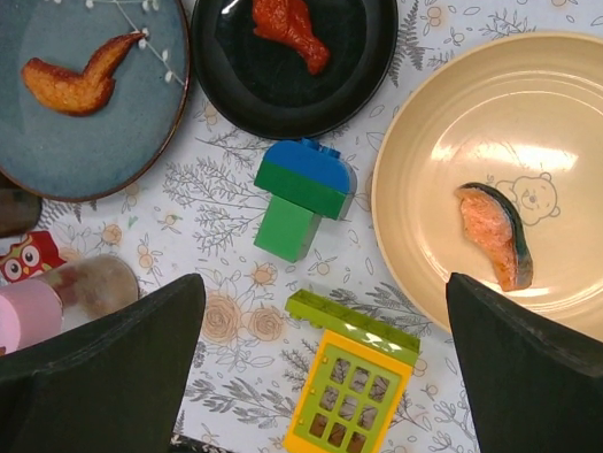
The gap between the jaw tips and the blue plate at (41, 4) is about 37.4 centimetres.
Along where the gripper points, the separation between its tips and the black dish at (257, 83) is 21.3 centimetres.
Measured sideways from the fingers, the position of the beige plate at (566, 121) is 15.3 centimetres to the right.
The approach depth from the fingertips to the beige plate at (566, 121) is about 15.6 centimetres.
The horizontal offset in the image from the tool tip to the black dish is 5.2 centimetres to the left.
